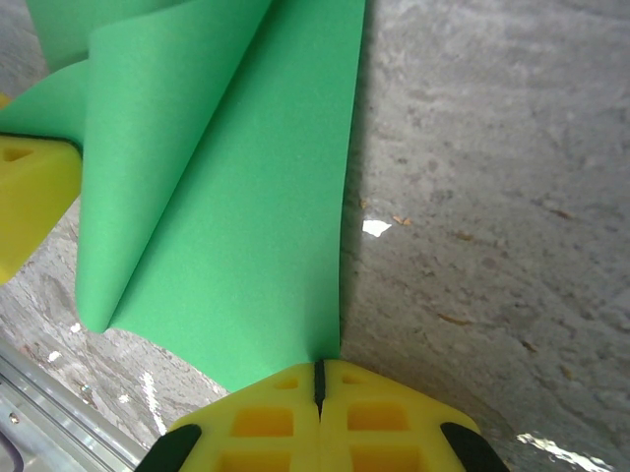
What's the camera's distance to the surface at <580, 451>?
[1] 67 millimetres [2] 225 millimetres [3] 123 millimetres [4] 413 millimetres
[1]

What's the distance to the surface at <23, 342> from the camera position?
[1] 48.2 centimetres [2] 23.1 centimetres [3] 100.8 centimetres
[2]

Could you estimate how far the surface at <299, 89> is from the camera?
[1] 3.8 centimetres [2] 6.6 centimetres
[2]

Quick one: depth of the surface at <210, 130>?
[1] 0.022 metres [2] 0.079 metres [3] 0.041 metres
[2]

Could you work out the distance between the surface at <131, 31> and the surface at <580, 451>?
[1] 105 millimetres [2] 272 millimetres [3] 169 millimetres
[1]

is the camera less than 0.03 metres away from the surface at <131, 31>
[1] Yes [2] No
[2]

